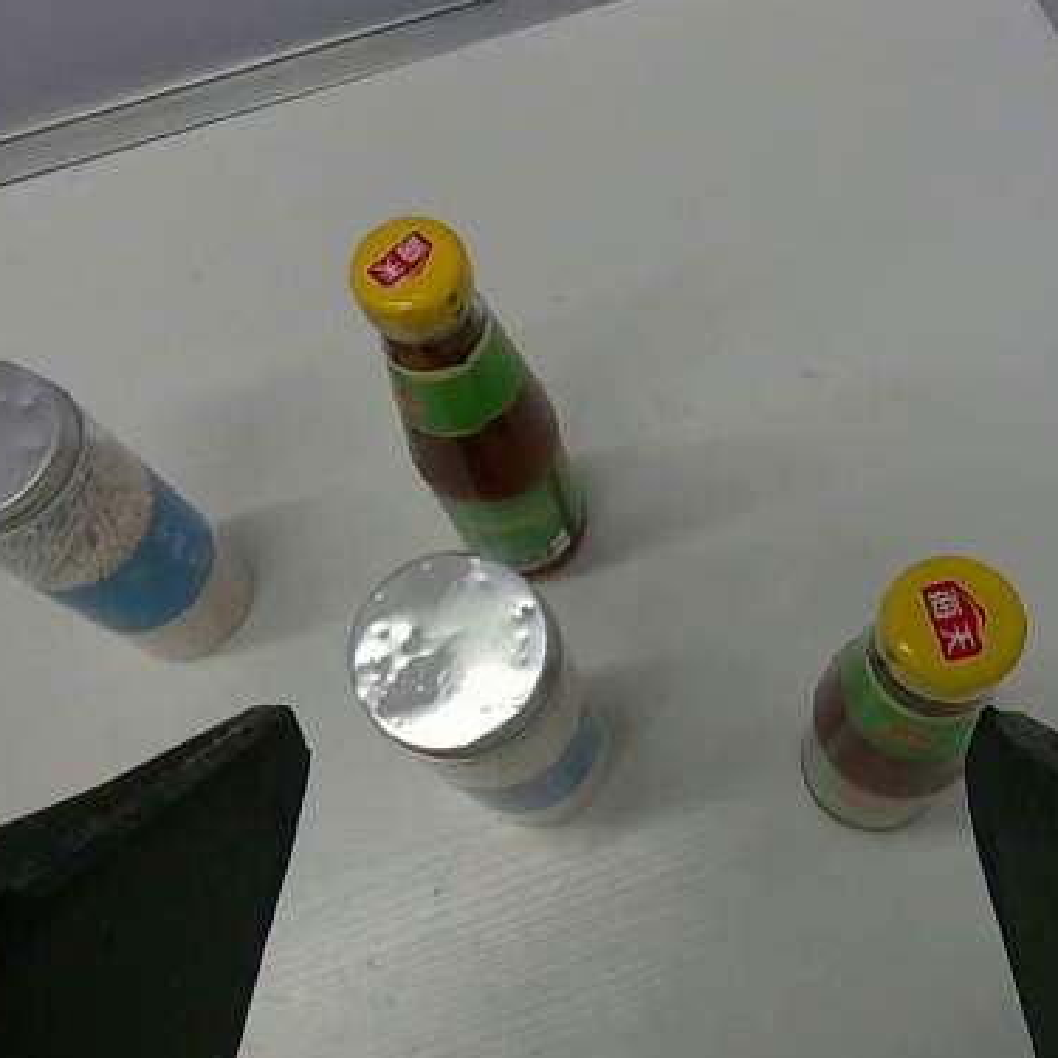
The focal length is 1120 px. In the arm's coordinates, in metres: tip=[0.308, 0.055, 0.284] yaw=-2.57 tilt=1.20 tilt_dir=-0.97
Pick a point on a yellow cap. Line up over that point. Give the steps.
Yellow cap: at (955, 616)
Where the gripper would land: (706, 891)
Error right in the image ≈ 0.065 m
Error up in the image ≈ 0.045 m
Image right, in the arm's axes = (cos(yaw), sin(yaw)) = (cos(-2.57), sin(-2.57)) = (-0.841, -0.541)
Image up, in the arm's axes = (-sin(yaw), cos(yaw)) = (0.541, -0.841)
Move = error right · image right + error up · image up = 0.065 · (-0.841, -0.541) + 0.045 · (0.541, -0.841) = (-0.030, -0.073) m
New position = tip + move = (0.308, 0.055) + (-0.030, -0.073) = (0.278, -0.018) m
Distance to move = √((-0.030)² + (-0.073)²) = 0.079 m
Lined up before the move (within 0.02 m)? 0.079 ≥ 0.02, so no
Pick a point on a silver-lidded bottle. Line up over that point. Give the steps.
Silver-lidded bottle: at (1, 466)
Where the gripper would land: (706, 891)
Error right in the image ≈ -0.206 m
Error up in the image ≈ 0.115 m
Image right, in the arm's axes = (cos(yaw), sin(yaw)) = (cos(-2.57), sin(-2.57)) = (-0.841, -0.541)
Image up, in the arm's axes = (-sin(yaw), cos(yaw)) = (0.541, -0.841)
Move = error right · image right + error up · image up = -0.206 · (-0.841, -0.541) + 0.115 · (0.541, -0.841) = (0.235, 0.015) m
New position = tip + move = (0.308, 0.055) + (0.235, 0.015) = (0.543, 0.070) m
Distance to move = √(0.235² + 0.015²) = 0.235 m
Lined up before the move (within 0.02 m)? 0.235 ≥ 0.02, so no
